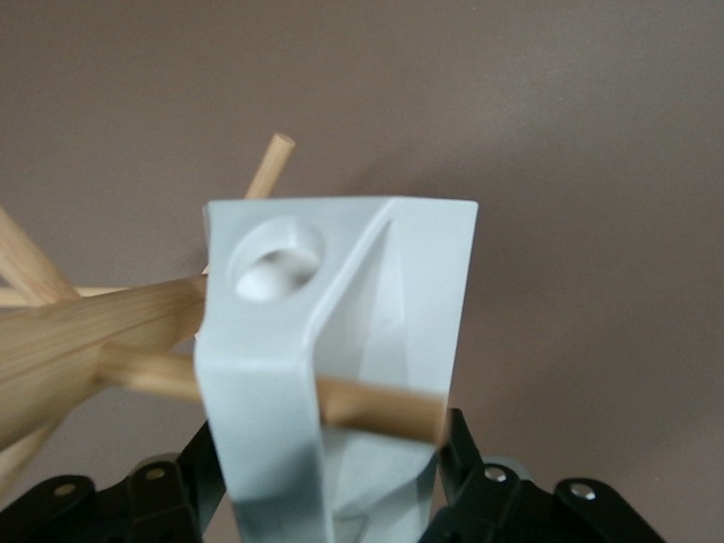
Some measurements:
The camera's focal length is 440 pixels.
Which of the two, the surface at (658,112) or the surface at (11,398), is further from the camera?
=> surface at (658,112)
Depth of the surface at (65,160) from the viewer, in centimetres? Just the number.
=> 30.9
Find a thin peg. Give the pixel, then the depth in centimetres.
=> (378,407), 10.6 centimeters
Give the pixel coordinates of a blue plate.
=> not visible
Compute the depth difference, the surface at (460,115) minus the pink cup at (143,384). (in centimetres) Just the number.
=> pink cup not visible
